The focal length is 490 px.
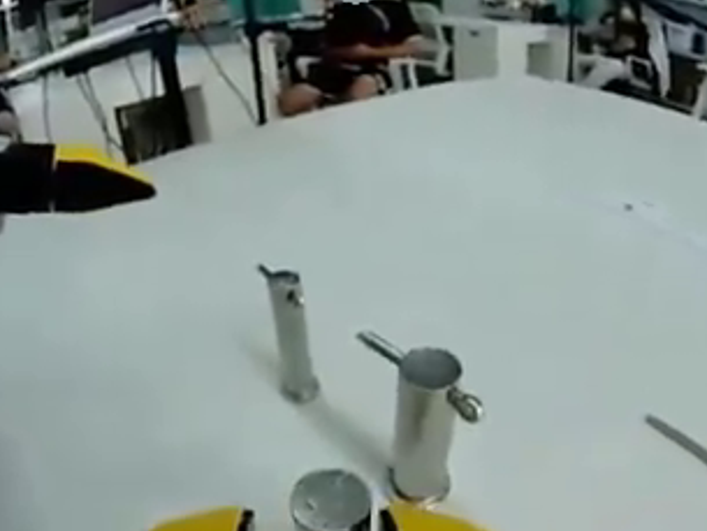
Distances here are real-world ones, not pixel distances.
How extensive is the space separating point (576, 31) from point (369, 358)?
3.95m

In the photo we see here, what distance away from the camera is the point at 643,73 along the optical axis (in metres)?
3.54

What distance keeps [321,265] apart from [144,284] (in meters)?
0.12

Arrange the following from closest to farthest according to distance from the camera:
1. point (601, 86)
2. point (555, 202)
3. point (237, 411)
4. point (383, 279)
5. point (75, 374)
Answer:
point (237, 411)
point (75, 374)
point (383, 279)
point (555, 202)
point (601, 86)

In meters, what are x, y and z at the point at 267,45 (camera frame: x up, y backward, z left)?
(1.015, -2.070, 0.367)

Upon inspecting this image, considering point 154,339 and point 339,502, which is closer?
point 339,502

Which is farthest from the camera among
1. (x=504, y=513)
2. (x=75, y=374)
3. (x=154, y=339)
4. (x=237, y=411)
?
(x=154, y=339)

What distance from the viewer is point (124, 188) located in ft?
0.61

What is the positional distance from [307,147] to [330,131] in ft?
0.24

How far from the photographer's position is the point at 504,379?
0.23 m

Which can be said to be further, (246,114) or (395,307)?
(246,114)

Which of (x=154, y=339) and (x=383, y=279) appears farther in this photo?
(x=383, y=279)

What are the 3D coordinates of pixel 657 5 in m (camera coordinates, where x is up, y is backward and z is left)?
(2.578, -3.690, -3.100)

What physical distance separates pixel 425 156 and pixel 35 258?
394 millimetres

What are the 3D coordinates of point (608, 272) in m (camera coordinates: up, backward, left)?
(-0.003, -0.303, -0.174)

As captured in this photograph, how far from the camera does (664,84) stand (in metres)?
3.57

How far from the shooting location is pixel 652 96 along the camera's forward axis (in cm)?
359.1

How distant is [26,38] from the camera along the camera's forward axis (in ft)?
11.53

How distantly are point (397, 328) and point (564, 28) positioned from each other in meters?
3.94

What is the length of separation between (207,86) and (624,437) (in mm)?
2172

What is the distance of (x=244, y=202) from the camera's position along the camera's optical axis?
0.42 metres

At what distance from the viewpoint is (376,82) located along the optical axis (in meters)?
2.22

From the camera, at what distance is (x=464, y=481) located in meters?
0.18
